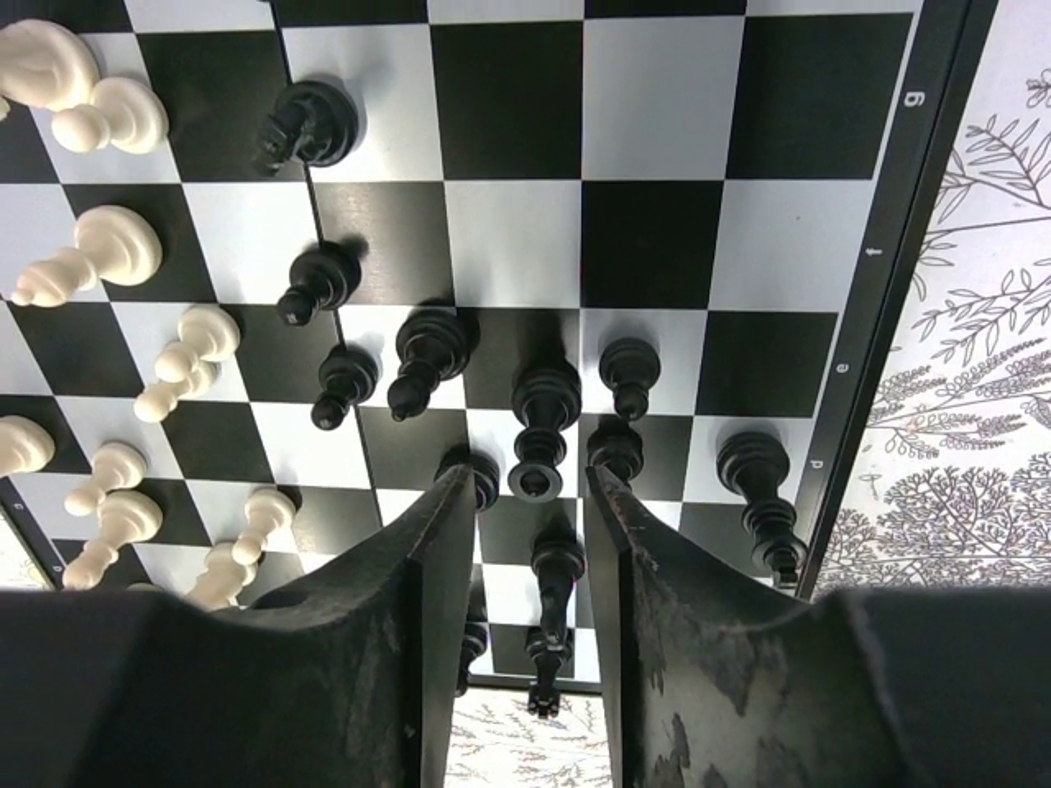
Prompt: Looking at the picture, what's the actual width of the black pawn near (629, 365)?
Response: 14 mm

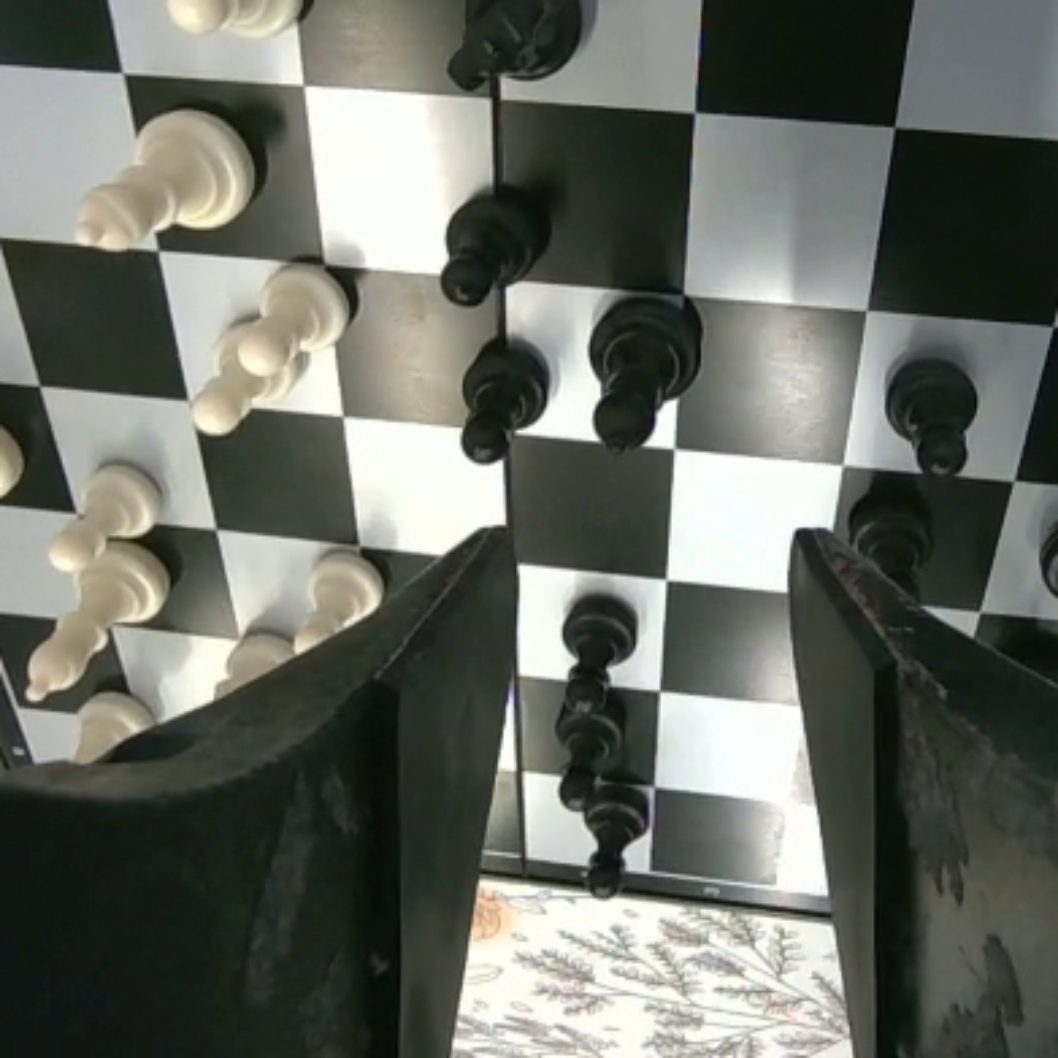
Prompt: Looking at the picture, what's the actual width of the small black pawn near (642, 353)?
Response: 18 mm

